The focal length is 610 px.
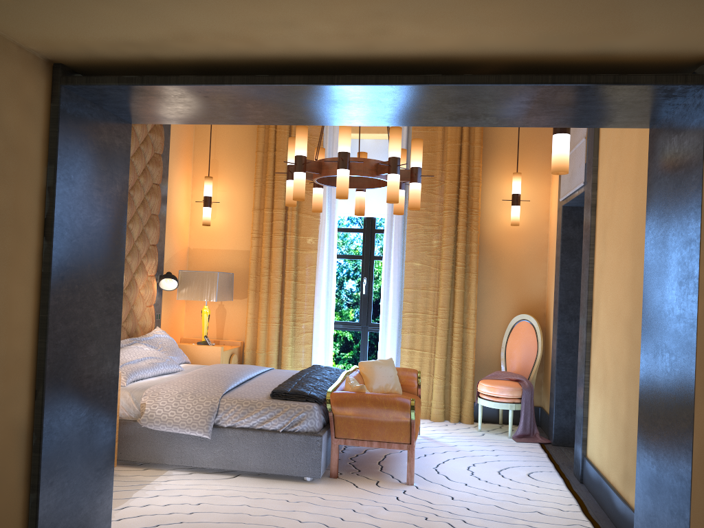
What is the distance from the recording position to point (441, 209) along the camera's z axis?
6321 millimetres

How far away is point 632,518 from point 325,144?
15.0 feet

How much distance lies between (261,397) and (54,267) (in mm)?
2093

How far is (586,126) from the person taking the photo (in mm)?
2707

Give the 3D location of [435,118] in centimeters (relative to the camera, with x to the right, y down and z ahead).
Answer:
(37, -70, 270)

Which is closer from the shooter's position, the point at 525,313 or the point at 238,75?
the point at 238,75

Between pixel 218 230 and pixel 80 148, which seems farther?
pixel 218 230

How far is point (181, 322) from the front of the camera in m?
6.76

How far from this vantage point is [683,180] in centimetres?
229

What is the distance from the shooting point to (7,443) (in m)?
2.30

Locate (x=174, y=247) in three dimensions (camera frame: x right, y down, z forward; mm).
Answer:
(-1890, -315, 6481)

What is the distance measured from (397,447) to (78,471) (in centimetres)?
214

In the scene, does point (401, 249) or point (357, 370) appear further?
point (401, 249)

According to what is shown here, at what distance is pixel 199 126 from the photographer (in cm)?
686

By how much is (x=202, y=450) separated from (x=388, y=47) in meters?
3.09

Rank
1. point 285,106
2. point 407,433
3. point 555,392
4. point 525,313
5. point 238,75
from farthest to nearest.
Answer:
point 525,313, point 555,392, point 407,433, point 285,106, point 238,75

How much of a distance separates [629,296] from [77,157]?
3.04 m

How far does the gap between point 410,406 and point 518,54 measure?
260cm

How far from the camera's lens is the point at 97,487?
288cm

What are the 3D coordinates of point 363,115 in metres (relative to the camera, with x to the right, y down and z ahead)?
(0.05, -0.71, 2.71)

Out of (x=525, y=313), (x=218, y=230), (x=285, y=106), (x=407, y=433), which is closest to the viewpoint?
(x=285, y=106)

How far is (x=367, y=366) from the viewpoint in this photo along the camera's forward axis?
5.45m

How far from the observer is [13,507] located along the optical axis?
2353 mm
